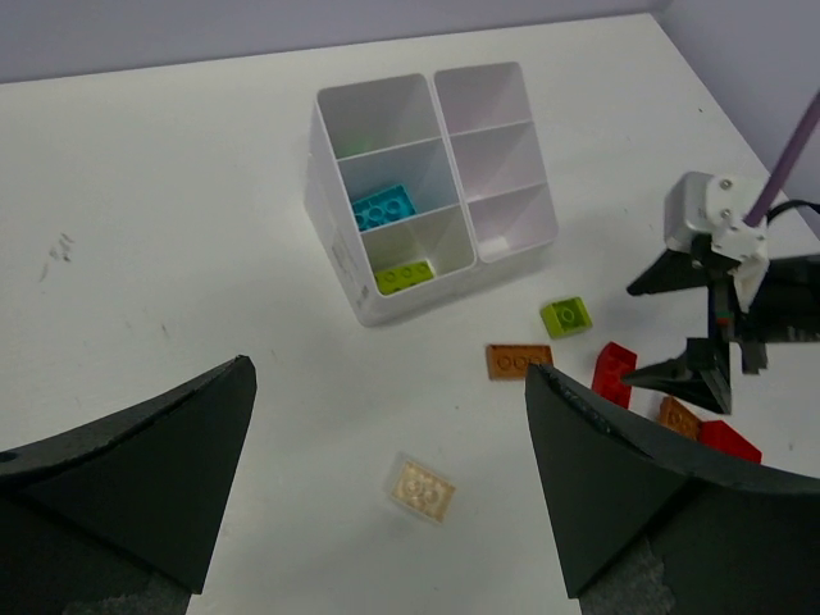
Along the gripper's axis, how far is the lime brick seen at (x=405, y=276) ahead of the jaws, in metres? 0.228 m.
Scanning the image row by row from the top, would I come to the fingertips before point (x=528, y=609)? Yes.
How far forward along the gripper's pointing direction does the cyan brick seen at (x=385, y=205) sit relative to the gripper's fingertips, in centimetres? 25.3 cm.
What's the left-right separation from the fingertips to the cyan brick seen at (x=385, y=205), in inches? Left 0.7 in.
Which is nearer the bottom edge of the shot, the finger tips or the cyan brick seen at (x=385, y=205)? The finger tips.
